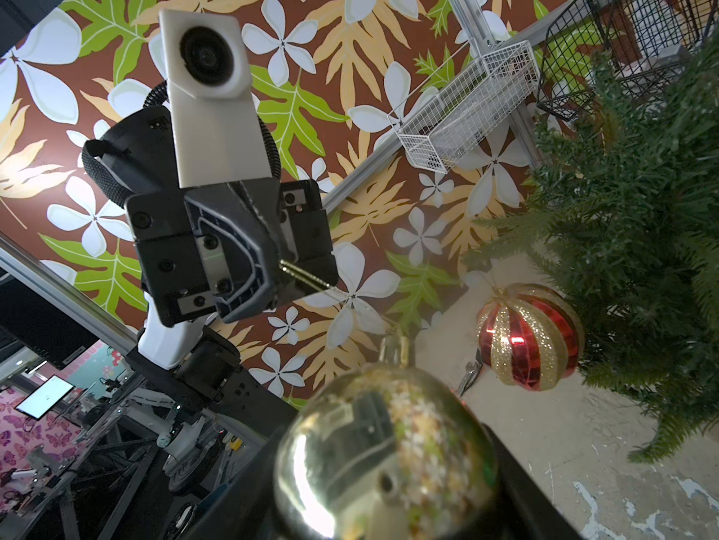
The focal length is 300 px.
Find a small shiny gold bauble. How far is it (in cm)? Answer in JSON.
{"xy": [388, 462], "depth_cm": 6.1}
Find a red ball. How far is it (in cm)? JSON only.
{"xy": [528, 323], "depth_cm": 20.5}
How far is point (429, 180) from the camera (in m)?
0.773
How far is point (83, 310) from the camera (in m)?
0.632
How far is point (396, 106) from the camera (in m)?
0.706
